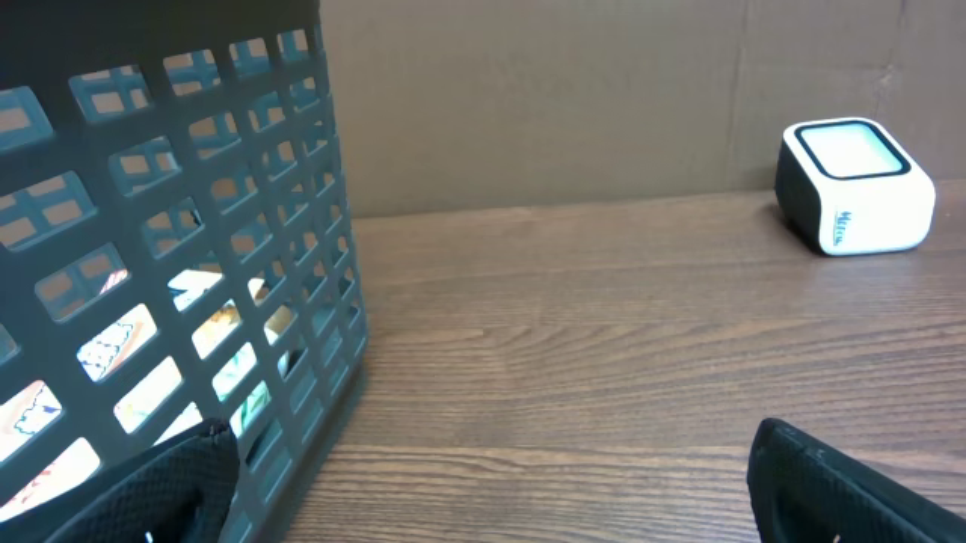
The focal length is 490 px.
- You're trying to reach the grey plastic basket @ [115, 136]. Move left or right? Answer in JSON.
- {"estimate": "left"}
